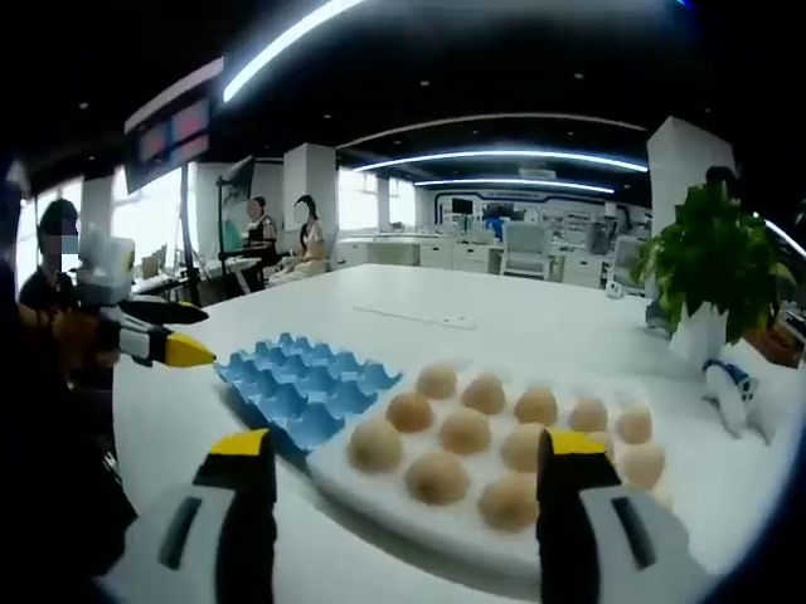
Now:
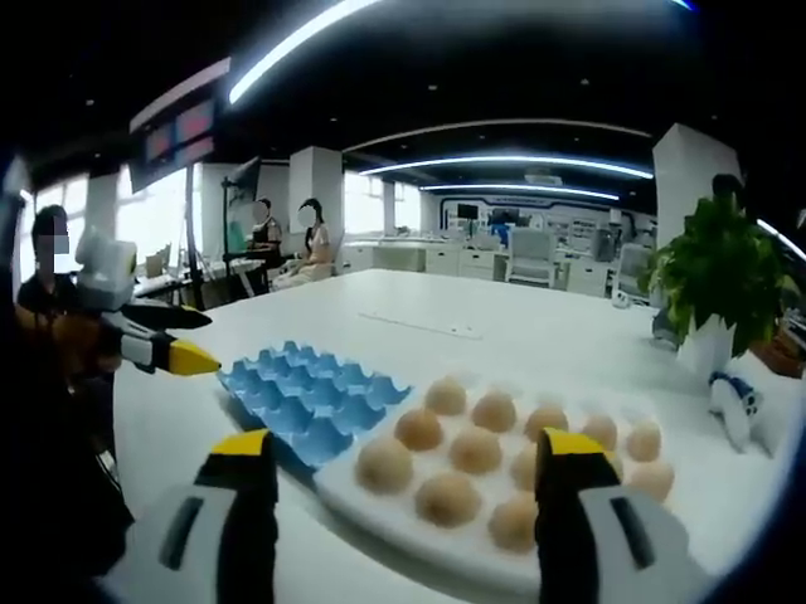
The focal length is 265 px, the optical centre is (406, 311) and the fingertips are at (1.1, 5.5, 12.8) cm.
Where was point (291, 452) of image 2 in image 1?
[286, 436]
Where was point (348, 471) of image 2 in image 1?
[340, 453]
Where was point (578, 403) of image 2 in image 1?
[569, 387]
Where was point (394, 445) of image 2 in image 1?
[385, 427]
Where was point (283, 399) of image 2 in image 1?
[279, 387]
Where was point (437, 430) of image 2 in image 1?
[427, 413]
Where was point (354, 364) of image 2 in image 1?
[348, 353]
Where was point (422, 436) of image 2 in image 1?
[413, 418]
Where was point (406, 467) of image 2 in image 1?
[396, 448]
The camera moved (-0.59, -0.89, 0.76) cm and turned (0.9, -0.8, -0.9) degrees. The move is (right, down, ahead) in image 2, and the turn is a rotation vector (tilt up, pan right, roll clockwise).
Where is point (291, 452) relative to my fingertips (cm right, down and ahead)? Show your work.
Match in image 1: (286, 436)
Lens distortion: too large to triangulate
Depth ≈ 18.8 cm
Right of the camera ≈ -9.8 cm
Down from the camera ≈ 12.1 cm
From the fingertips = (right, down, depth) - fingertips = (-9.8, 12.1, 18.8) - (1.1, 5.5, 12.8) = (-10.9, 6.6, 6.0) cm
Between the fingers? no
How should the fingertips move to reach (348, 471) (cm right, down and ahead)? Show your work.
Match in image 1: (340, 453)
Lens distortion: too large to triangulate
Depth ≈ 16.4 cm
Right of the camera ≈ -4.2 cm
Down from the camera ≈ 11.6 cm
From the fingertips = (right, down, depth) - fingertips = (-4.2, 11.6, 16.4) - (1.1, 5.5, 12.8) = (-5.3, 6.1, 3.6) cm
Between the fingers? no
